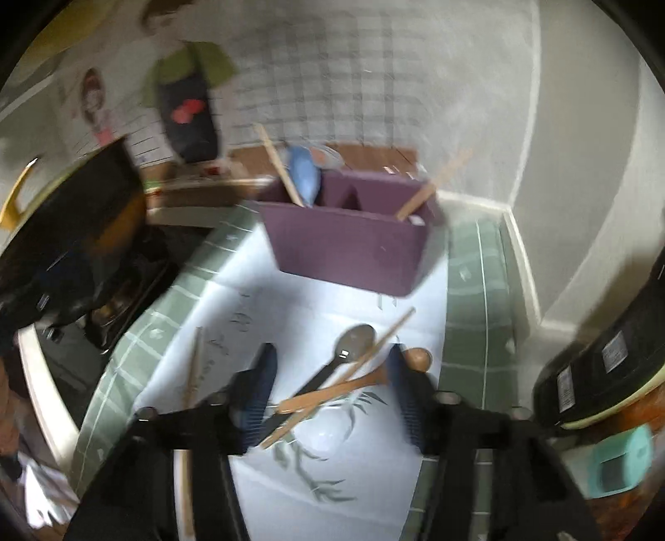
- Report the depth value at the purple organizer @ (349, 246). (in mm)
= 250
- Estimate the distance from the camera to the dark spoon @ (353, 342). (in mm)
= 250
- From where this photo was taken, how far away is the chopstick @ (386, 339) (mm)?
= 248
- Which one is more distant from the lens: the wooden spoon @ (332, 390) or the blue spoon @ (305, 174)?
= blue spoon
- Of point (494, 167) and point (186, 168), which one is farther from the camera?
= point (186, 168)
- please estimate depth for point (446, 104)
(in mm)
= 230
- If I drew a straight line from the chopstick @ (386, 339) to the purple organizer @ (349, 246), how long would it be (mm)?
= 100
